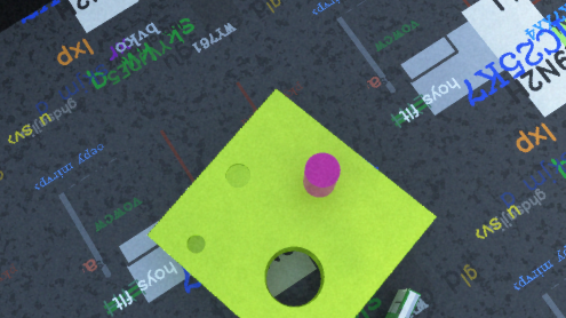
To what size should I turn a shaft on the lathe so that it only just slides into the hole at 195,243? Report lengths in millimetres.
12 mm
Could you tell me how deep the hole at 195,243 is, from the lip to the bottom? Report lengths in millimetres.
5 mm
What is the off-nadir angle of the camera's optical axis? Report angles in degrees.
13°
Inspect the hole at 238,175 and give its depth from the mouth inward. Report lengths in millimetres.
3 mm
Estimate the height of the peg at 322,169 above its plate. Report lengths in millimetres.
37 mm
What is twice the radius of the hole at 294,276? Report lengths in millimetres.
37 mm
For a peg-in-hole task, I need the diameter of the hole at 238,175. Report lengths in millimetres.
16 mm
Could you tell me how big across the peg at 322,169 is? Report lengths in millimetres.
21 mm
